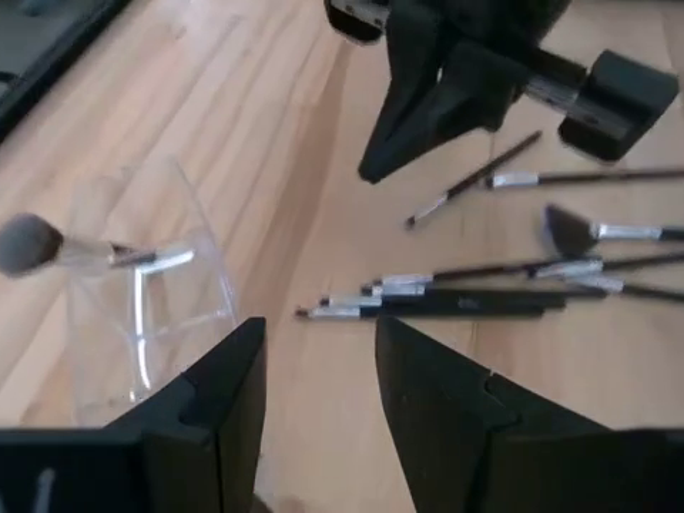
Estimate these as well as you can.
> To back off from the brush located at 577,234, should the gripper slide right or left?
left
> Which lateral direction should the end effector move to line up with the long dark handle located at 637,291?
right
